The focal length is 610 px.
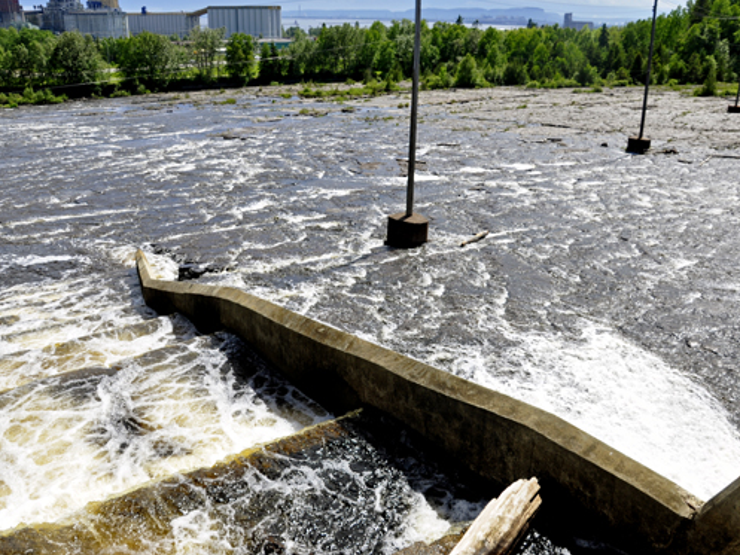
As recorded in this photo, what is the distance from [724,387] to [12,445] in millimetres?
8015

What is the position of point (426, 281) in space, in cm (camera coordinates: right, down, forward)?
(106, 8, 1145)

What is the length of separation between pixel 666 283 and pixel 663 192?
28.1 feet

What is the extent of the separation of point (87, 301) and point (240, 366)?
4.66m

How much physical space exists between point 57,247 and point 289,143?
16962mm

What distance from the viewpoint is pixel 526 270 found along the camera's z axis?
39.4 ft

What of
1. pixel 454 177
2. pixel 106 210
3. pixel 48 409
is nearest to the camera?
pixel 48 409

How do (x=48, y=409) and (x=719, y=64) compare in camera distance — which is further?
(x=719, y=64)

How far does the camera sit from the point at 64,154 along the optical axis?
93.5ft

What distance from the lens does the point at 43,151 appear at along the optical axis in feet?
97.3

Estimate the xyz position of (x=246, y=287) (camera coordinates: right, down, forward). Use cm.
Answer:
(-227, 19, 1130)

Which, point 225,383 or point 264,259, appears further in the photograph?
point 264,259

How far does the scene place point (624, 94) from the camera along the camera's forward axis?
190ft

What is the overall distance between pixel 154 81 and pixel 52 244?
7090 centimetres

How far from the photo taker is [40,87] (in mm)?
73046

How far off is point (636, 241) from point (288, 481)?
36.6 feet

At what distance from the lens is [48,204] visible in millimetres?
18668

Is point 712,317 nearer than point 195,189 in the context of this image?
Yes

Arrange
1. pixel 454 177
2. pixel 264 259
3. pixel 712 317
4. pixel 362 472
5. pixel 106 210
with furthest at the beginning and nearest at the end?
pixel 454 177
pixel 106 210
pixel 264 259
pixel 712 317
pixel 362 472

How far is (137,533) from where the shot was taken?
4470 millimetres

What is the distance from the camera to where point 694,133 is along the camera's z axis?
1215 inches

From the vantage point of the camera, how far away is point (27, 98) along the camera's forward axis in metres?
62.1

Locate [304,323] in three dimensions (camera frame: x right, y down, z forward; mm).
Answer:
(-768, 543, 7203)
